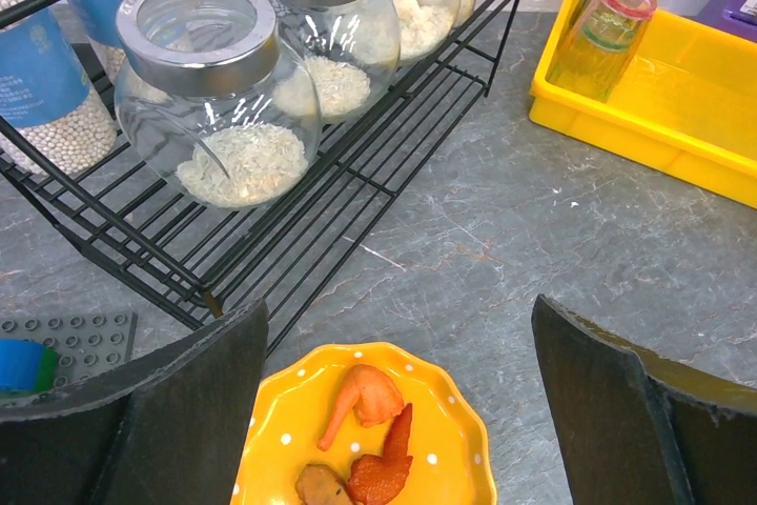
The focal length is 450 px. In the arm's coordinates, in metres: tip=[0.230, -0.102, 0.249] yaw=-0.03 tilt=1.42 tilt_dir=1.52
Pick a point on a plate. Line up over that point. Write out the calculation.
Plate: pixel (375, 442)
Where the gripper would land: (367, 433)
Error right in the picture: about 0.007 m
Error up in the picture: about -0.006 m
Picture right, in the arm's axes = (cos(yaw), sin(yaw)) = (cos(-0.03), sin(-0.03)) = (1.000, -0.030)
Picture up, in the arm's axes = (-sin(yaw), cos(yaw)) = (0.030, 1.000)
Move = error right * picture right + error up * picture up = 0.007 * (1.000, -0.030) + (-0.006) * (0.030, 1.000) = (0.007, -0.006) m
New position = tip + move = (0.230, -0.102) + (0.007, -0.006) = (0.237, -0.108) m
Length of the move = sqrt(0.007^2 + (-0.006)^2) = 0.009 m
Lined up to begin with (within 0.02 m)? 0.009 < 0.02, so yes
